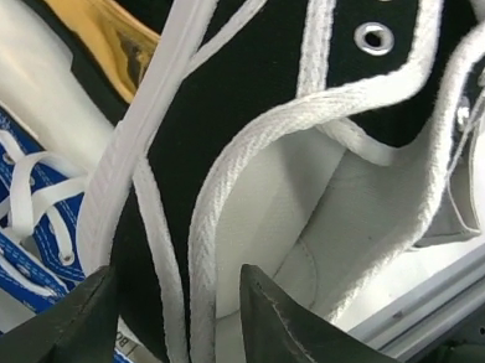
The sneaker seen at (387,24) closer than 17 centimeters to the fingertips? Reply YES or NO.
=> YES.
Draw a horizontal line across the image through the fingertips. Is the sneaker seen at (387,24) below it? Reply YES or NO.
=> NO.
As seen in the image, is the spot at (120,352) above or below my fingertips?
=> Below.
